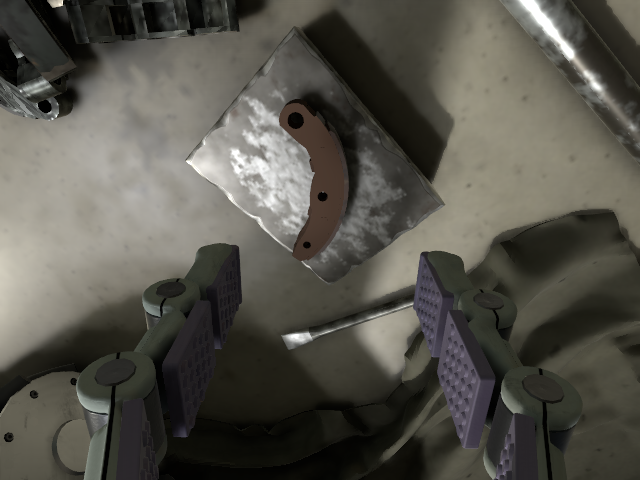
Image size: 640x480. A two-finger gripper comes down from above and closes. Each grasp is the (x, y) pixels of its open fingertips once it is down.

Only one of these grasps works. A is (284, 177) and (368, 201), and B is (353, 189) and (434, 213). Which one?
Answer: A

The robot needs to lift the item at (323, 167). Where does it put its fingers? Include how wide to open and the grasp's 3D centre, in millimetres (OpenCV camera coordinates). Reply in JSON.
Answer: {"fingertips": [[289, 181], [369, 176]], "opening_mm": 44, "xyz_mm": [5, -33, 239]}

